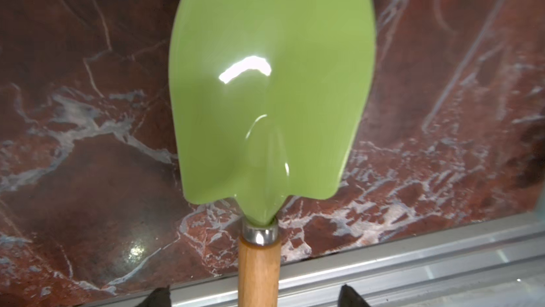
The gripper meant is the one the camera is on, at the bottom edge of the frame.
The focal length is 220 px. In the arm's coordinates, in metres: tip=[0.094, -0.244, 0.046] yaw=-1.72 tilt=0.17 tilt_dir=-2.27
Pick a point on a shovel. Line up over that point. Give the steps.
Shovel: at (272, 47)
Going straight down, the gripper lands at: (249, 266)
Error right in the image ~ 0.010 m
Error up in the image ~ 0.087 m
Image right, in the arm's axes = (cos(yaw), sin(yaw)) = (cos(-1.72), sin(-1.72)) = (-0.149, -0.989)
Image up, in the arm's axes = (-sin(yaw), cos(yaw)) = (0.989, -0.149)
Move = error right * image right + error up * image up = 0.010 * (-0.149, -0.989) + 0.087 * (0.989, -0.149) = (0.085, -0.023) m
New position = tip + move = (0.094, -0.244) + (0.085, -0.023) = (0.179, -0.267) m
Length of the move = sqrt(0.085**2 + (-0.023)**2) = 0.088 m
Lined up already (within 0.02 m)? 0.088 >= 0.02, so no
